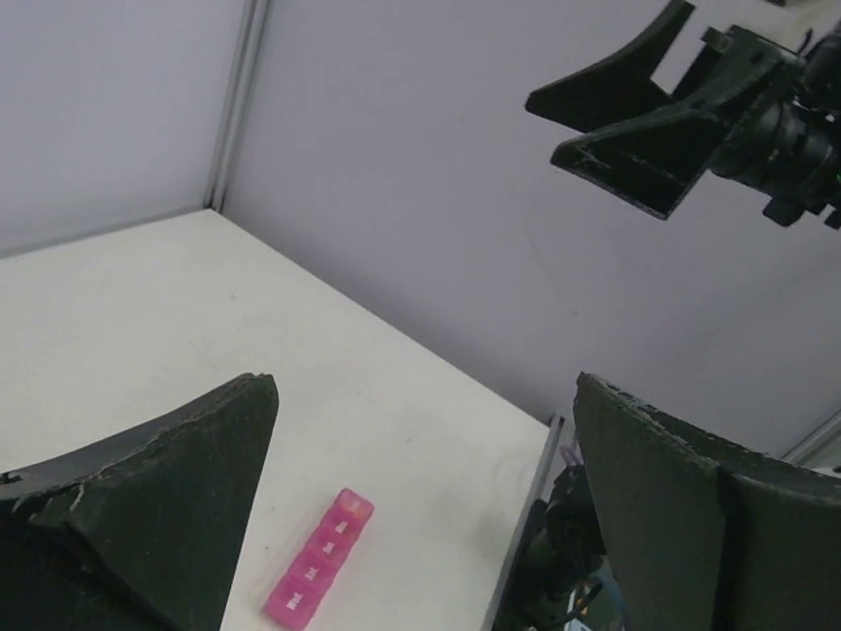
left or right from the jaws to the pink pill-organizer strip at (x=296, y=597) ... left
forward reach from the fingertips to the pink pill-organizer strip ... 1.4 cm
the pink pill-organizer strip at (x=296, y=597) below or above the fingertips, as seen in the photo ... below
